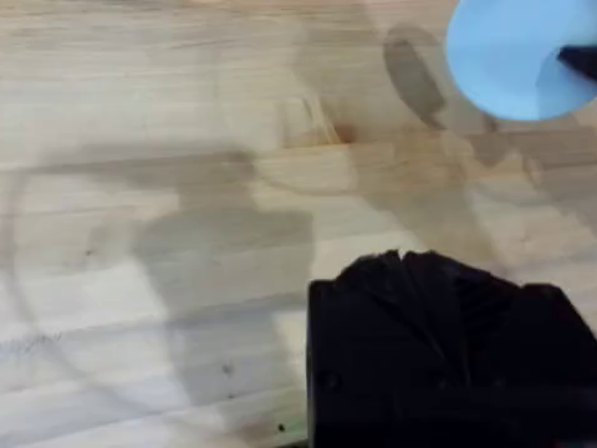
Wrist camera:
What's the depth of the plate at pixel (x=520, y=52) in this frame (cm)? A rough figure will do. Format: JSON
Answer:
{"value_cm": 32}
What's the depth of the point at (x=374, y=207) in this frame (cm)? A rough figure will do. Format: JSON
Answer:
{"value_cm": 45}
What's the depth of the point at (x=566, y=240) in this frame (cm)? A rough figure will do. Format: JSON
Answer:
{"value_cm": 52}
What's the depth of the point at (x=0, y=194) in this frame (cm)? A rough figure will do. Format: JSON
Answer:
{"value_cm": 36}
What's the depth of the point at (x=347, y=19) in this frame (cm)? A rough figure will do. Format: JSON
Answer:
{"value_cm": 43}
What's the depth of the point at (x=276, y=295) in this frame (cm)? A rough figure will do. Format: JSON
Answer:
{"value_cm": 43}
